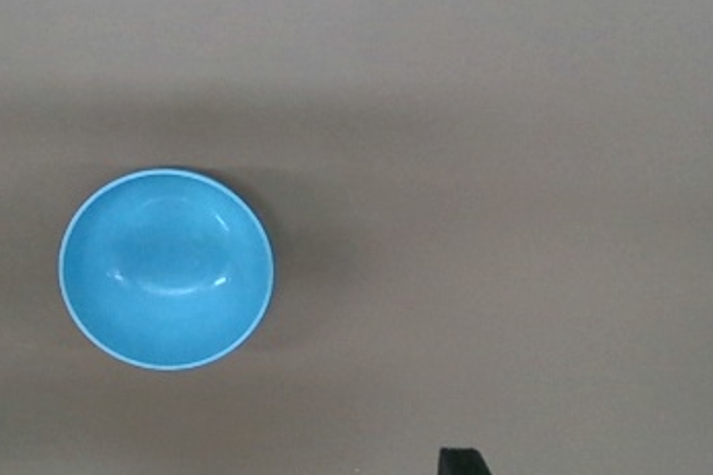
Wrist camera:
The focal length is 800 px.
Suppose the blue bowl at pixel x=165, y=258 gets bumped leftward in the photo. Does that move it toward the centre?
no

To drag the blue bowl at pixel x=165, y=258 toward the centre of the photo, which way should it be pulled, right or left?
right

